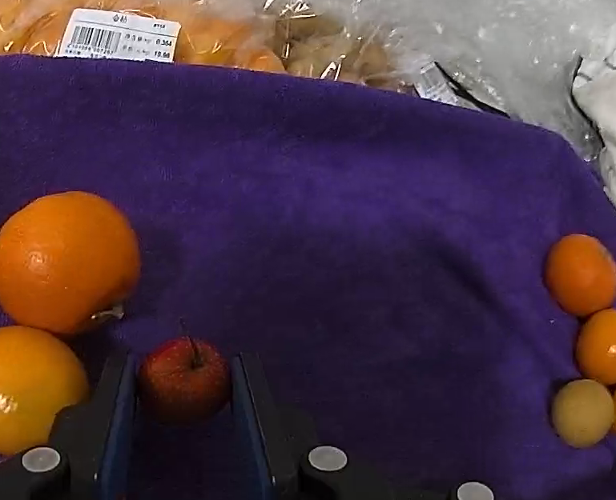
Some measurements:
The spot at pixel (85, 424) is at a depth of 8 centimetres.
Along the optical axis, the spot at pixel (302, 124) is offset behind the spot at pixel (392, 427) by 6 centimetres.
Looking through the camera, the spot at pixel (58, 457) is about 7 centimetres away.
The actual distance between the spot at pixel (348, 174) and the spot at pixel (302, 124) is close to 3 centimetres.
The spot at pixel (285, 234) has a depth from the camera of 19 centimetres.
